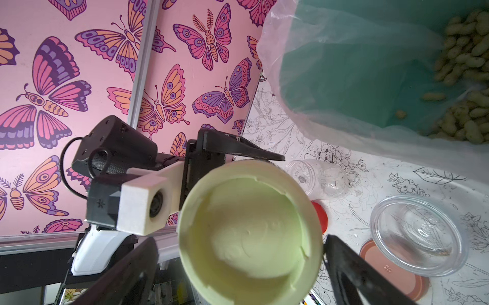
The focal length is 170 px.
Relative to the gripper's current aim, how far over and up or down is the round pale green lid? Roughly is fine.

right 5 mm, up 1 mm

